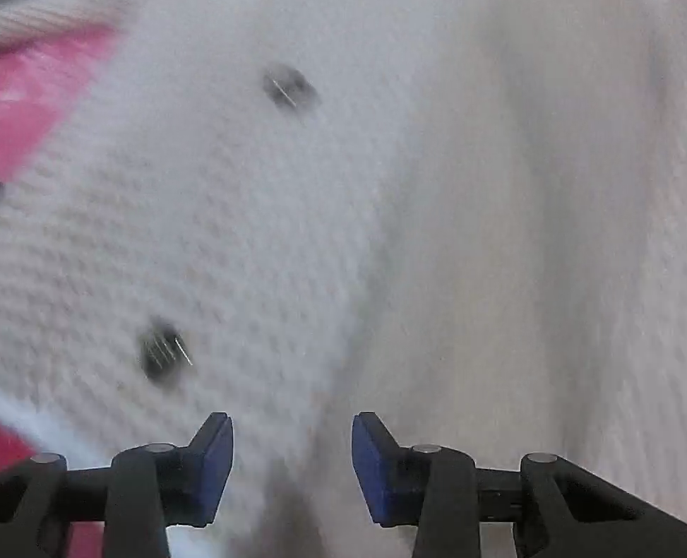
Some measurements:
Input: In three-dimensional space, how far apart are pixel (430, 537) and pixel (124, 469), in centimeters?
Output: 5.3 cm
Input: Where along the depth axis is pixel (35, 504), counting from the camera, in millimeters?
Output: 65 mm
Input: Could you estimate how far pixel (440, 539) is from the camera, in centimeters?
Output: 6.5 cm
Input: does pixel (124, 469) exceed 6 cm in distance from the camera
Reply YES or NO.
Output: YES
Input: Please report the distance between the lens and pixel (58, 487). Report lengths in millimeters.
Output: 74 mm
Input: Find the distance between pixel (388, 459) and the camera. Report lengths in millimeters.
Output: 101 mm
